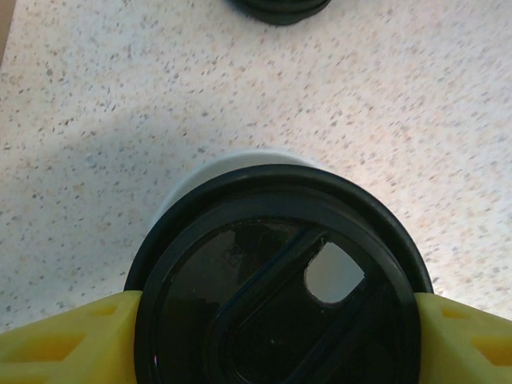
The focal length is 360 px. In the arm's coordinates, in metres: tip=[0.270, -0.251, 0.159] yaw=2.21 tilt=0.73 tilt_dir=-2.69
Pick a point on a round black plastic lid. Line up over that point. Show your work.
Round black plastic lid: pixel (272, 322)
Going straight down, the gripper lands at: (277, 314)
Offset right in the picture ≈ -0.002 m
Offset up in the picture ≈ -0.001 m
Picture right, in the arm's axes = (cos(yaw), sin(yaw)) = (cos(2.21), sin(2.21)) = (-0.597, 0.803)
Picture up, in the arm's axes = (-sin(yaw), cos(yaw)) = (-0.803, -0.597)
Move = offset right × picture right + offset up × picture up = -0.002 × (-0.597, 0.803) + (-0.001) × (-0.803, -0.597) = (0.002, -0.001) m
New position = tip + move = (0.270, -0.251) + (0.002, -0.001) = (0.272, -0.252) m
Distance to move = √(0.002² + (-0.001)²) = 0.002 m
Lined up to begin with (within 0.02 m)? 0.002 < 0.02, so yes
